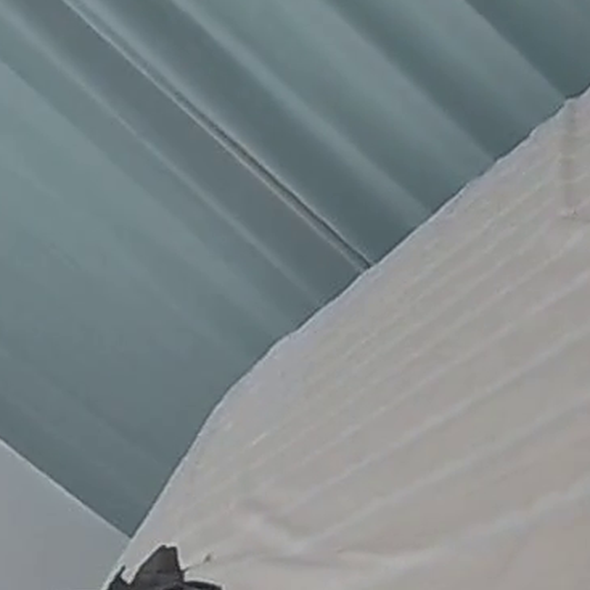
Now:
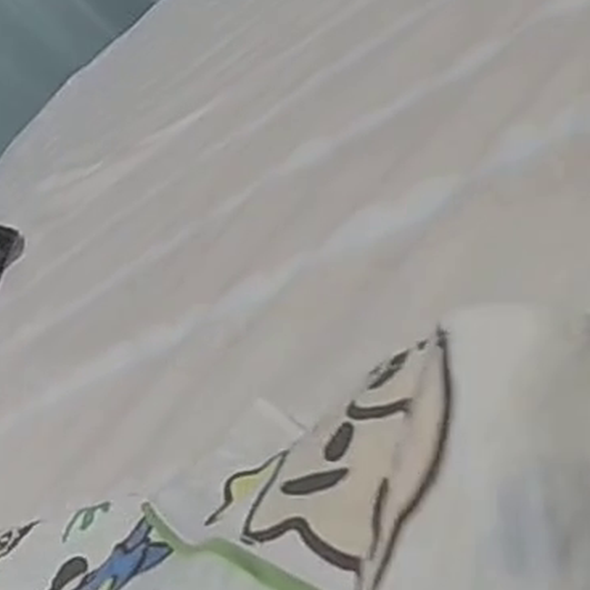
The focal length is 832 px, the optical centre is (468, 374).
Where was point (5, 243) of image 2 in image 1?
out of view
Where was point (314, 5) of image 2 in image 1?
[536, 435]
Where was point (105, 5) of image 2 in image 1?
[301, 266]
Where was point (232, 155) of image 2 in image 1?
out of view
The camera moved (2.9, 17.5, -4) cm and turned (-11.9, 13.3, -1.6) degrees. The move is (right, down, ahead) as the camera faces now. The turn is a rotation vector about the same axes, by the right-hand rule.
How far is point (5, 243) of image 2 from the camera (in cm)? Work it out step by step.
In image 1: out of view, so can't triangulate
Estimated depth ≈ 70.8 cm
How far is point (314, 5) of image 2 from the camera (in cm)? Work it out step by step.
In image 1: (536, 435)
Lens distortion: too large to triangulate
Estimated depth ≈ 51.1 cm
